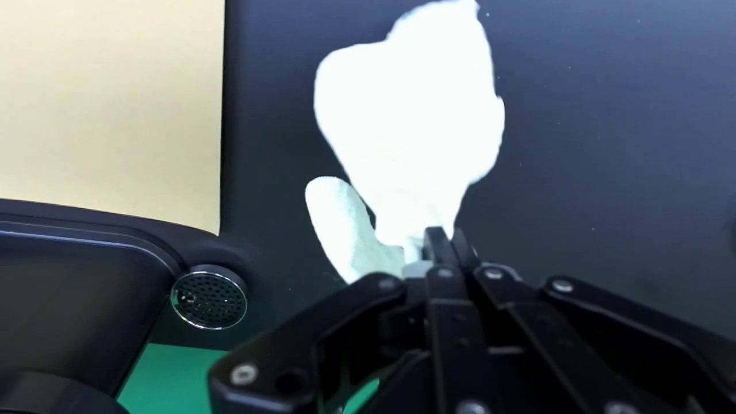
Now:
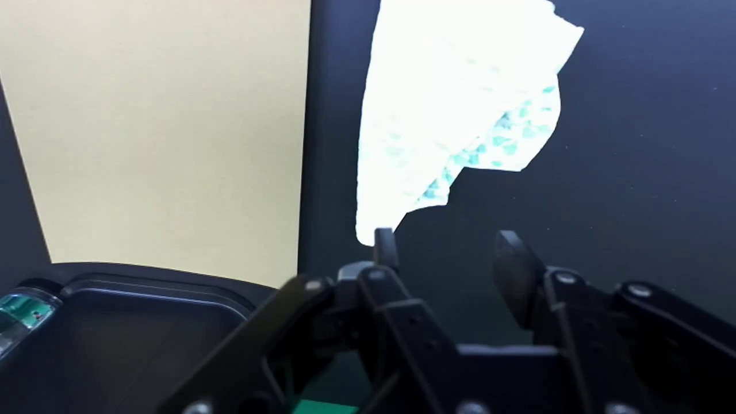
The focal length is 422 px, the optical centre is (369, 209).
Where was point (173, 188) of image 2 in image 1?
[71, 108]
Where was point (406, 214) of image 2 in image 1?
hidden
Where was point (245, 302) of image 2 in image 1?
[162, 244]
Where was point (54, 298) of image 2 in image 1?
out of view
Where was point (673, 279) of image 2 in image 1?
[592, 217]
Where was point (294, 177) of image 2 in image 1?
[214, 99]
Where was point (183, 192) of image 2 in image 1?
[84, 114]
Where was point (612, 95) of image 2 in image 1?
[542, 22]
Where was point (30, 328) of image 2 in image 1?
out of view
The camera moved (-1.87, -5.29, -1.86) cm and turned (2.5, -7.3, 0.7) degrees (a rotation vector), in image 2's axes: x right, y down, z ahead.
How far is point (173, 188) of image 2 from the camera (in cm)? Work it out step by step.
In image 1: (71, 108)
Lens distortion: small
Without the rotation = (71, 108) rotated by (-2.5, 7.3, -0.7) degrees = (146, 137)
Disparity in y = 137 - 188 = -51 px
Pixels from centre = 137 - 209 = -72 px
Depth = (focal length × move down - pixels from centre × move ahead) / disparity = (422 × (-5.29) - (-72) × (-1.86)) / (-51) = (-2232.38 - 133.92) / (-51) = -2366.3 / (-51) = 46.4 cm
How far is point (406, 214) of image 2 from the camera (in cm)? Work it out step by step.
In image 1: hidden, so can't triangulate
Depth by eye ≈ 46.7 cm
